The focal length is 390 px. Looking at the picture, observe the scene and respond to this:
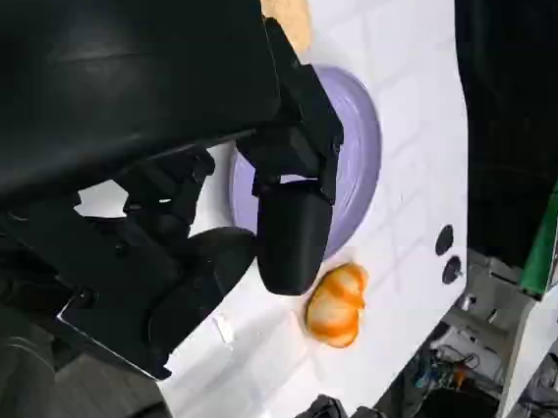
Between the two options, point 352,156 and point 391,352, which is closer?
point 352,156

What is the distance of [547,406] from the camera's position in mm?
1695

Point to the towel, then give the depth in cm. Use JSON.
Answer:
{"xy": [283, 5], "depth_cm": 26.1}

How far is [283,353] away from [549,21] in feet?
2.424

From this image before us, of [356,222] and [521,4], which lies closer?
[356,222]

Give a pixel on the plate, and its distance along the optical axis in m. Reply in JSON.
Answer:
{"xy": [355, 166], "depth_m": 0.415}

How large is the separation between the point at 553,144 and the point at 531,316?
0.435 meters

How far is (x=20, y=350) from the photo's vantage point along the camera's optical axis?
1.316 feet

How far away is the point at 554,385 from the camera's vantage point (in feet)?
6.141

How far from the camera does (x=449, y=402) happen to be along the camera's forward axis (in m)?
1.958

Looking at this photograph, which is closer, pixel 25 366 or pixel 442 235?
pixel 25 366

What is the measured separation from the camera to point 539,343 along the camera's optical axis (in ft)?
3.566

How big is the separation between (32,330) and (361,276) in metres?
0.383

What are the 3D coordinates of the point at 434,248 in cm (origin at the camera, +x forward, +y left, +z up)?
(61.2, -24.9, -6.4)

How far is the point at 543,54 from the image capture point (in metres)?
0.705

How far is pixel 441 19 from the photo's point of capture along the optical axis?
0.465 m

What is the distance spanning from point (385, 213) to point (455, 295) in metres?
0.355

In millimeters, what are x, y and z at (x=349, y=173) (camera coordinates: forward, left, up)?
(413, -75, 38)

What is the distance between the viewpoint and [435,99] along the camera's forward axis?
1.648ft
